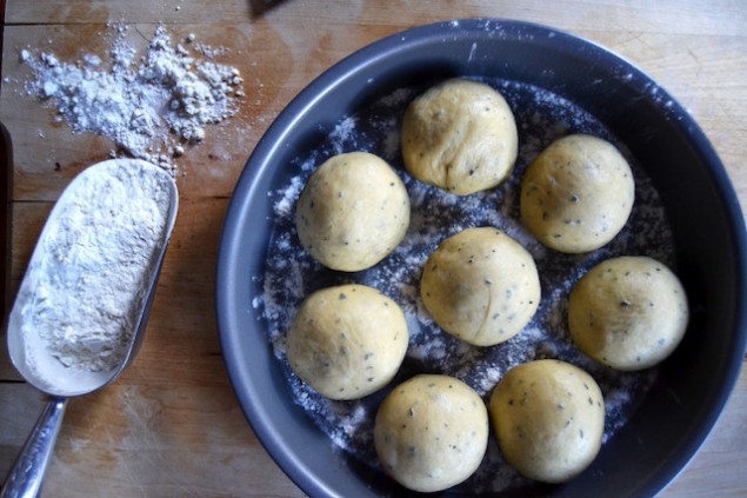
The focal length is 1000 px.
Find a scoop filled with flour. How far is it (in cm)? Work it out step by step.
Location: (93, 277)
Opposite edges: (44, 390), (140, 161)
Span in the image = sqrt((140 - 44)^2 + (390 - 161)^2) = 248 px
True span ≈ 12.4 cm
Distance from the camera = focal length * true span / span in the image = 1000 * 12.4 / 248 = 50.0 cm
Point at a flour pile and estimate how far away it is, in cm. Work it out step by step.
Location: (138, 95)
Opposite edges: (27, 84), (234, 103)
Span in the image = sqrt((234 - 27)^2 + (103 - 84)^2) = 208 px
True span ≈ 10.9 cm
Distance from the camera = focal length * true span / span in the image = 1000 * 10.9 / 208 = 52.4 cm
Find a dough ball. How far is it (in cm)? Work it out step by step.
Location: (548, 419)
Opposite edges: (532, 362), (565, 479)
Span in the image = sqrt((565 - 532)^2 + (479 - 362)^2) = 122 px
True span ≈ 5.8 cm
Distance from the camera = focal length * true span / span in the image = 1000 * 5.8 / 122 = 47.5 cm
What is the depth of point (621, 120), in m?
0.507
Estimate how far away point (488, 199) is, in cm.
51.2
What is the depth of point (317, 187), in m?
0.479
